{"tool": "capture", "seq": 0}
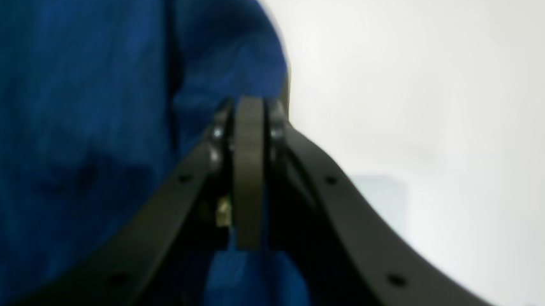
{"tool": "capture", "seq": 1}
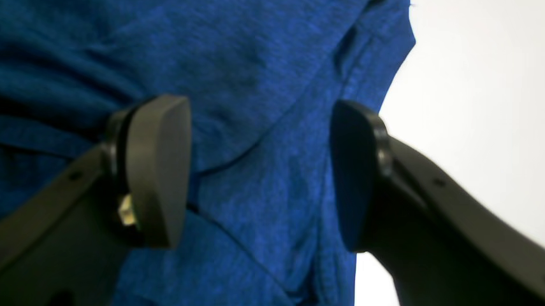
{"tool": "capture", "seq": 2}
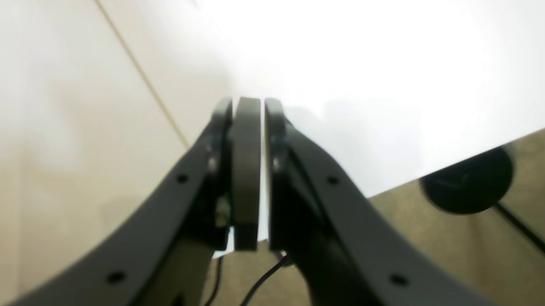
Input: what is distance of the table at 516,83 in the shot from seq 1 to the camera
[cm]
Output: around 20 centimetres
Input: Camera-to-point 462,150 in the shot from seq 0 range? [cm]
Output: around 15 centimetres
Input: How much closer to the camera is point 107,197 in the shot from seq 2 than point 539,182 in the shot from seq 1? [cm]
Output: 3 centimetres
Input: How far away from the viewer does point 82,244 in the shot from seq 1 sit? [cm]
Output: around 7 centimetres
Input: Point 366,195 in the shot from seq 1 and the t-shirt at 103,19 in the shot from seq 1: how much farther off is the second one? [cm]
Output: around 8 centimetres
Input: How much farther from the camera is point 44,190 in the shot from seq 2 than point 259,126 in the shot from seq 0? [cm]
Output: 8 centimetres
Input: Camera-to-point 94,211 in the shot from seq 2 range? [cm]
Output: around 18 centimetres
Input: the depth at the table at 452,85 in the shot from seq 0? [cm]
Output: around 15 centimetres
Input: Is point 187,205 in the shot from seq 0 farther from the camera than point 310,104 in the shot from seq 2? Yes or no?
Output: no
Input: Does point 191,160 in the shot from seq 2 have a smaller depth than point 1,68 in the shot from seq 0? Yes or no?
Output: yes
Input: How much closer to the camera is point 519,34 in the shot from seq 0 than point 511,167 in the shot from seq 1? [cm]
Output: 6 centimetres
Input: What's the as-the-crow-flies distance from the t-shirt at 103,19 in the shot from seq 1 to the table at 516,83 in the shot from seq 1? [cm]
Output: around 22 centimetres
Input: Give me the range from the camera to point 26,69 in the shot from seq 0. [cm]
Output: around 14 centimetres
